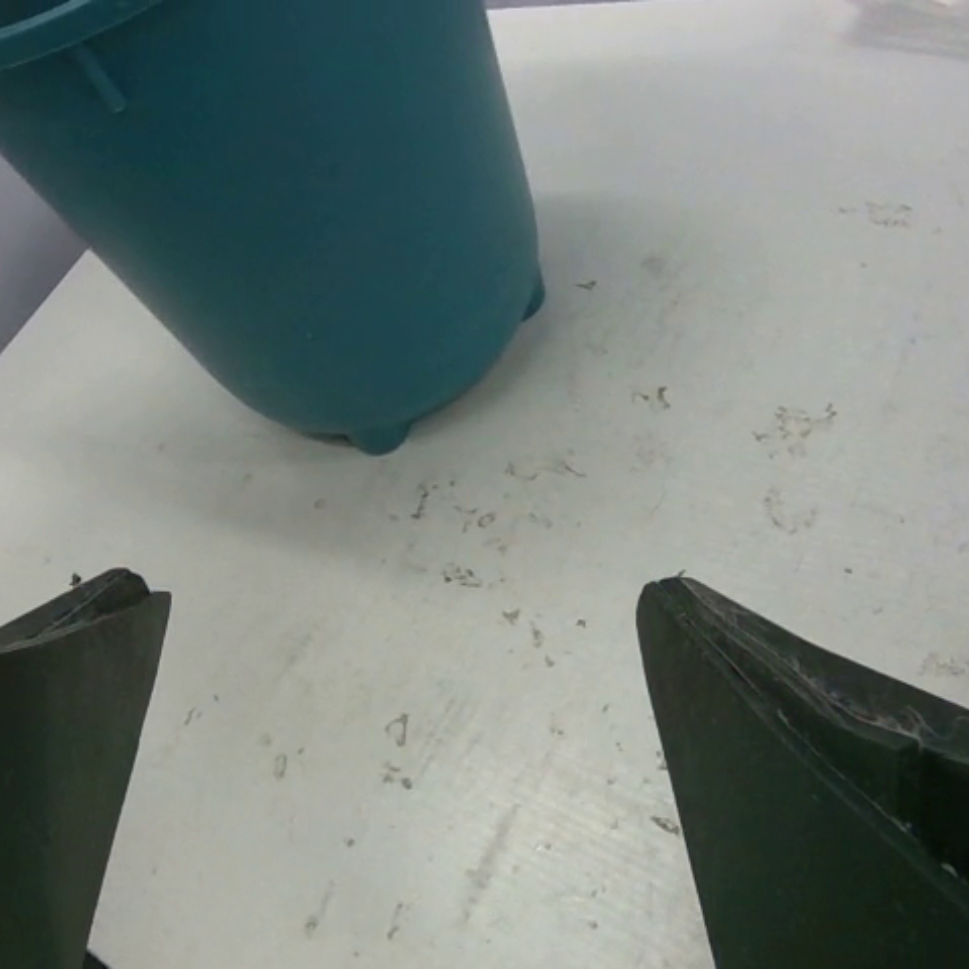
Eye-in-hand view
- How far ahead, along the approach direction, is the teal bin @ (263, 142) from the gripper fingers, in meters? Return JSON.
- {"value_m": 0.223}
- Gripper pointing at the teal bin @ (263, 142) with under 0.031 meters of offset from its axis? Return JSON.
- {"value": false}
